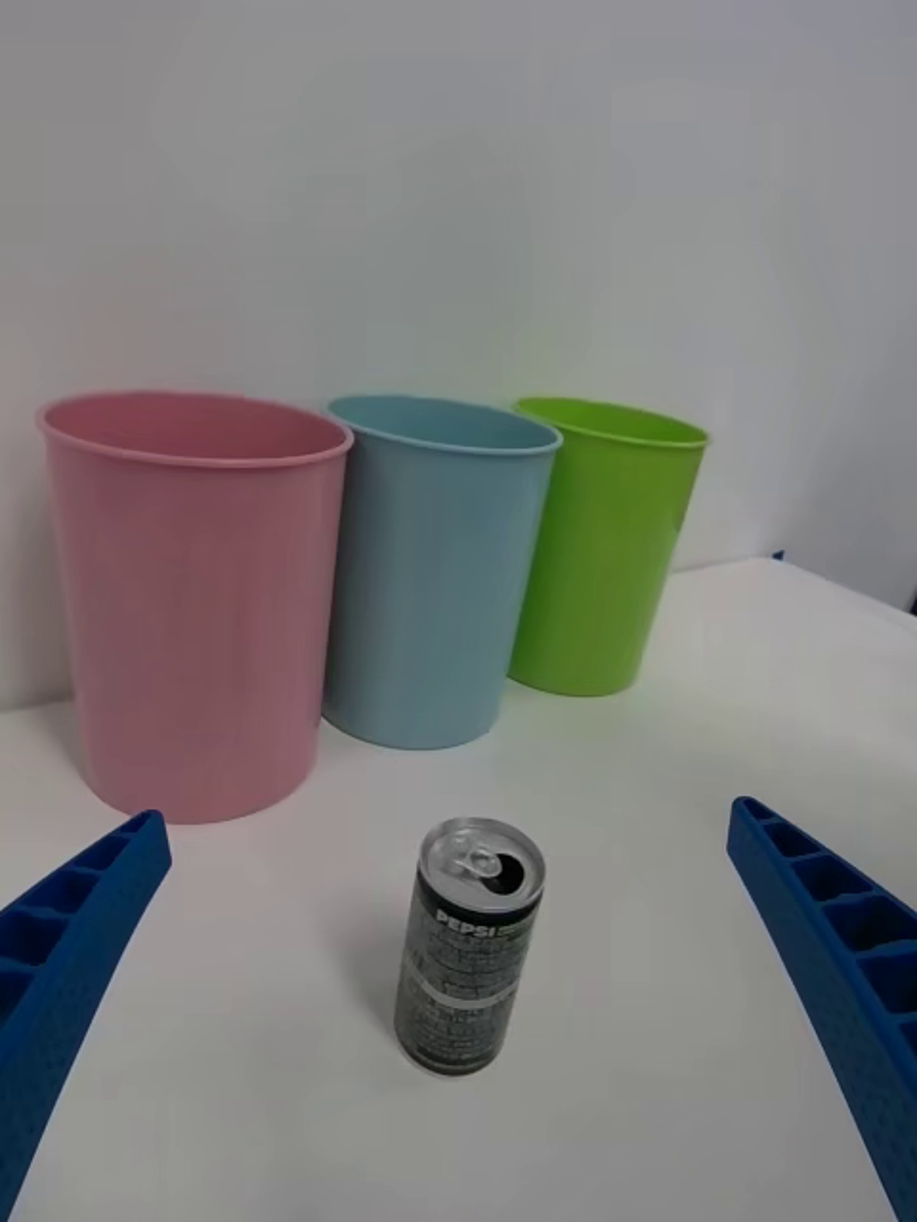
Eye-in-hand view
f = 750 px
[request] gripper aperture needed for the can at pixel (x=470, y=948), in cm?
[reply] 5.1cm or so.
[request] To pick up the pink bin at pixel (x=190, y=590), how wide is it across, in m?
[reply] Close to 0.143m.
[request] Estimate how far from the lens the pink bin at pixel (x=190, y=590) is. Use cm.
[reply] It's roughly 37.8cm from the lens.
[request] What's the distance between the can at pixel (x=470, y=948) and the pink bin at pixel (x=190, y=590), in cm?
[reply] About 21.7cm.
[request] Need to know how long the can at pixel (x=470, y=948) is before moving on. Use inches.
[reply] Best guess, 4.4in.
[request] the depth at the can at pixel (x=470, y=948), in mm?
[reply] Around 292mm.
